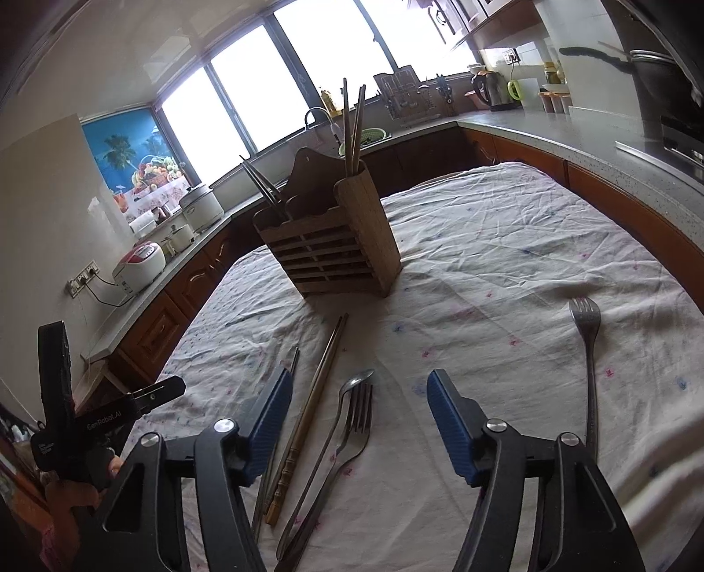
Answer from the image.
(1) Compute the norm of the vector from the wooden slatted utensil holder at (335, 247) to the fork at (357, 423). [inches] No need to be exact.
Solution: 7
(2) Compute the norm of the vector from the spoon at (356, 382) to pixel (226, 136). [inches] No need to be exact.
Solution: 97
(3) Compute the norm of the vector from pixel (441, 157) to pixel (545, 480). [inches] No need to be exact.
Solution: 56
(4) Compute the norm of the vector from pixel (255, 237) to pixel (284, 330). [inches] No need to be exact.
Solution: 57
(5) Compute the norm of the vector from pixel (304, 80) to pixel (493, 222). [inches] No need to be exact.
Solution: 81
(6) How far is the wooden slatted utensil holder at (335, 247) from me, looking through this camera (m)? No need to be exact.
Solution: 0.29
